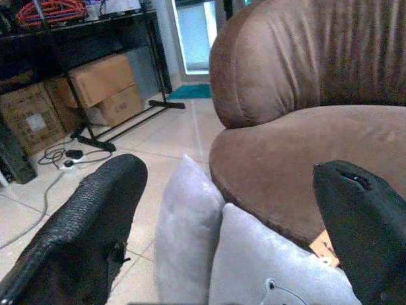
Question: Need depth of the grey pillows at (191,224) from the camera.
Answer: roughly 21.0 inches

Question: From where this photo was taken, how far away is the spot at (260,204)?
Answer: roughly 19.5 inches

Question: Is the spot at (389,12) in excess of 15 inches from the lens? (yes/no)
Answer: yes

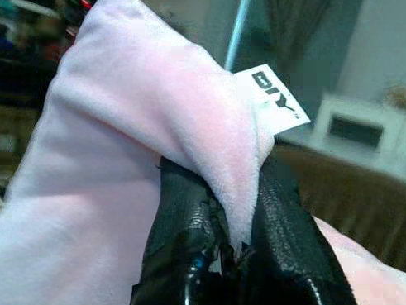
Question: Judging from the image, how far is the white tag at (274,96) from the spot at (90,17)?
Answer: roughly 3.4 inches

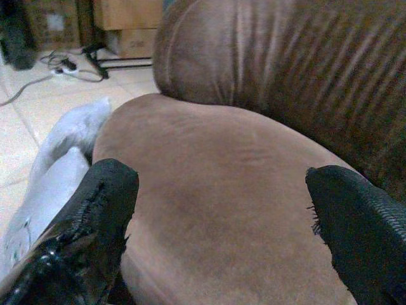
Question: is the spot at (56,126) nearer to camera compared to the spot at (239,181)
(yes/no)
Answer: no

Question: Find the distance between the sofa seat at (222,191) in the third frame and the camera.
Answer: roughly 15.5 inches

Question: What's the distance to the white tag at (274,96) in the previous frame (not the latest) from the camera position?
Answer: roughly 4.3 inches

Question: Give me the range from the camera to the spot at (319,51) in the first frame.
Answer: roughly 28.9 inches

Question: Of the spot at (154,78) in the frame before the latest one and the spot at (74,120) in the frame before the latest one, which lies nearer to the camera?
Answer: the spot at (154,78) in the frame before the latest one

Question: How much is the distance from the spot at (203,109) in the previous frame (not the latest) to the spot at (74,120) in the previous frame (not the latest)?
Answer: roughly 2.4 inches

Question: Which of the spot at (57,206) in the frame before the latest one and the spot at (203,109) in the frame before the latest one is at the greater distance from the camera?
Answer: the spot at (57,206) in the frame before the latest one

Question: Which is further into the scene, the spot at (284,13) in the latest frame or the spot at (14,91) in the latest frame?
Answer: the spot at (14,91) in the latest frame

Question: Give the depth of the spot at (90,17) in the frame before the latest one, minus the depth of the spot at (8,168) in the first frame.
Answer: -50.2 inches

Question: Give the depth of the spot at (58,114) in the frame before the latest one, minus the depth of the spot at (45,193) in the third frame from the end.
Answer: -47.4 inches

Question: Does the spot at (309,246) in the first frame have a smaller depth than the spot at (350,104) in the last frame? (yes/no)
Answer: yes

